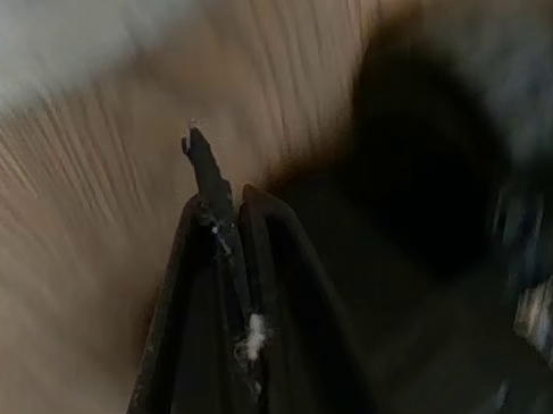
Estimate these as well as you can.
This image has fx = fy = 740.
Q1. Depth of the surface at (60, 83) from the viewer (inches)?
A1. Somewhere near 14.3 in.

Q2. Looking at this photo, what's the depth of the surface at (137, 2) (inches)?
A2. That's 14.2 in.

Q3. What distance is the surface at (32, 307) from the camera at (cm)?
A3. I'd estimate 48.1 cm.

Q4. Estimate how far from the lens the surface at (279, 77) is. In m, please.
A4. Roughly 0.474 m.

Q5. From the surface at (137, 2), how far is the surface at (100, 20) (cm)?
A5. About 2.2 cm apart.

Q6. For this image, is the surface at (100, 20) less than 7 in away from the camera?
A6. no

